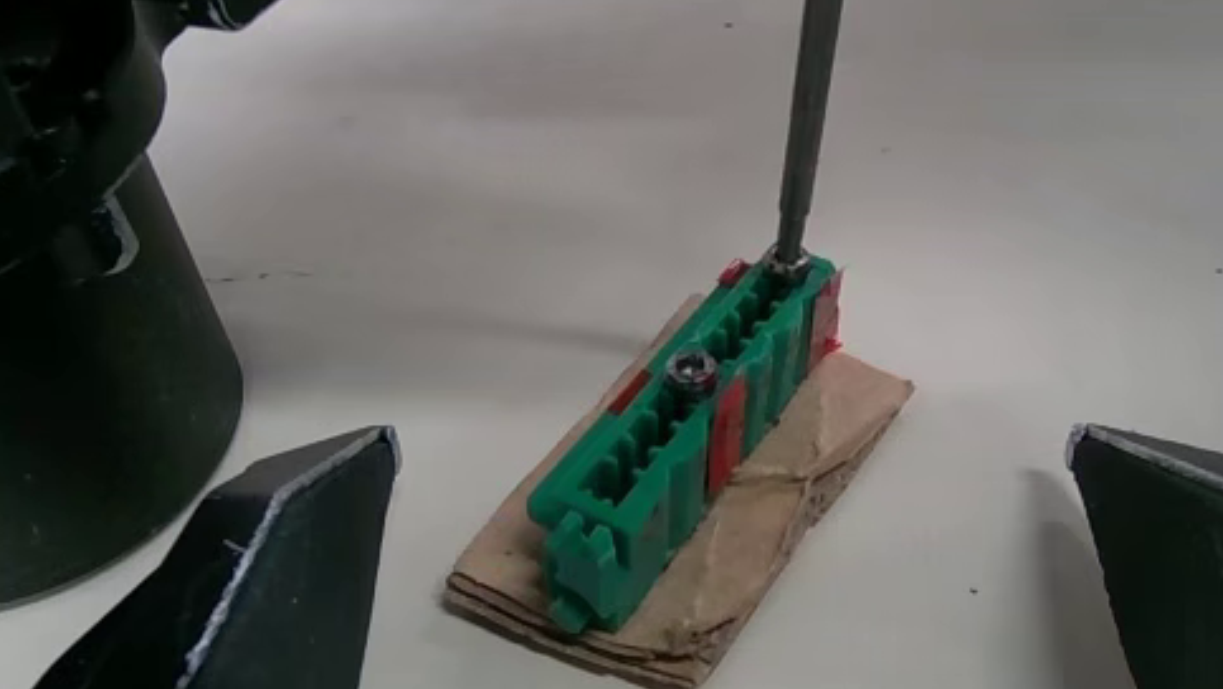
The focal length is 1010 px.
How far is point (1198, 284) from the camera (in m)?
0.130
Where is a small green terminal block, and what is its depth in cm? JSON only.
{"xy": [634, 487], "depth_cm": 9.2}
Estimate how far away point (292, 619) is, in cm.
7.6
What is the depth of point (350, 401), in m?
0.118
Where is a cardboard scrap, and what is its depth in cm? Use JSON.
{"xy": [841, 411], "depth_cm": 11.4}
